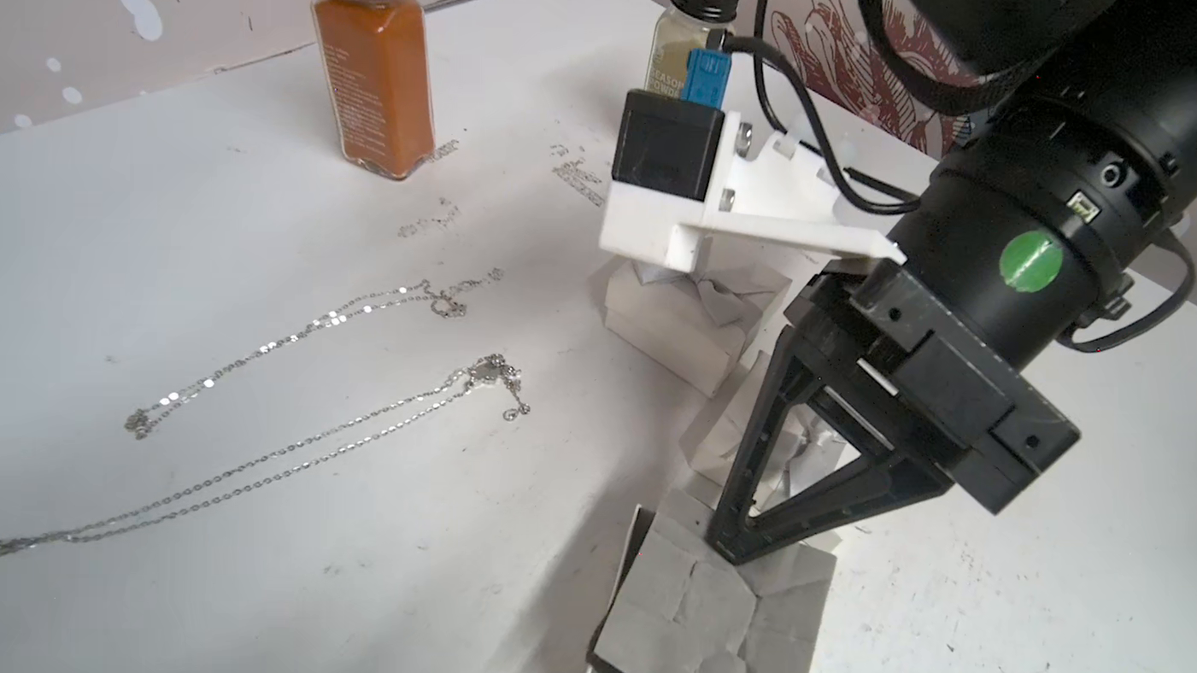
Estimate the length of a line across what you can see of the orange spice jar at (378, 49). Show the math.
Physical span ≈ 5.4 cm
Opposite edges: (324, 62), (425, 39)
Span in the image = √((425 − 324)² + (62 − 39)²) = 104 px
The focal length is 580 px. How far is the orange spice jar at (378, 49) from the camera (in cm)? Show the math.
Distance = focal length × physical span / span in the image = 580 × 5.4 / 104 = 30.1 cm
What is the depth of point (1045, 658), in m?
0.26
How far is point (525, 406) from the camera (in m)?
0.28
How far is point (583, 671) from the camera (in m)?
0.22
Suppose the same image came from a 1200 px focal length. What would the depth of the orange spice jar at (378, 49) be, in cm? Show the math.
Distance = focal length × physical span / span in the image = 1200 × 5.4 / 104 = 62.3 cm
